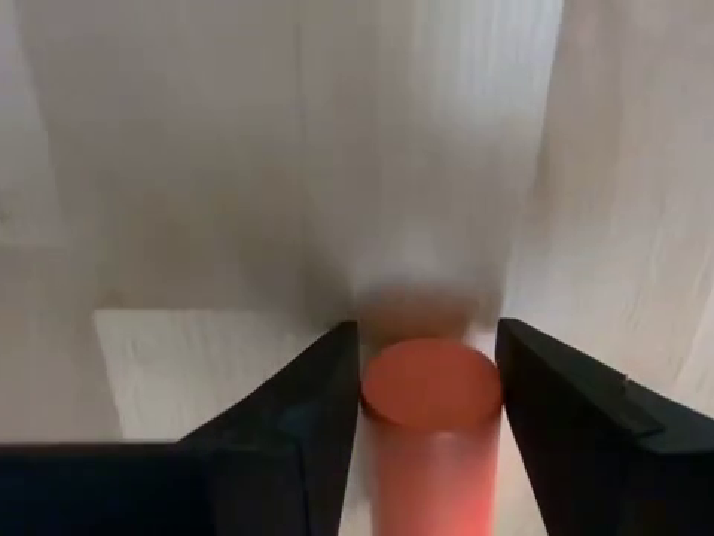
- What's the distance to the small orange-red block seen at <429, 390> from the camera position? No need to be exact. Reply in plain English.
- It's 4 inches away.
